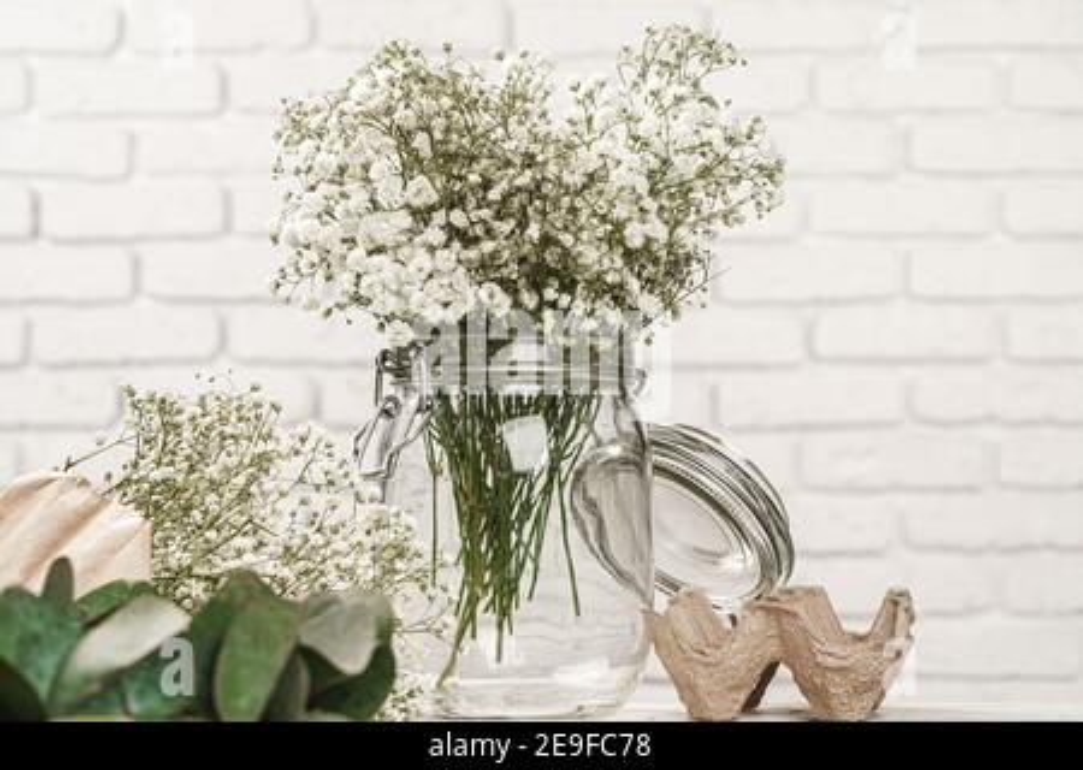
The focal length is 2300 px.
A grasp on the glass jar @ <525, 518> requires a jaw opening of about 95 mm.
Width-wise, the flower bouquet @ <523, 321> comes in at 174 mm.
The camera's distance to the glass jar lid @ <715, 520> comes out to 1028 mm.
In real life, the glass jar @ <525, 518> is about 159 mm long.
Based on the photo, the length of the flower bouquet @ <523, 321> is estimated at 272 mm.
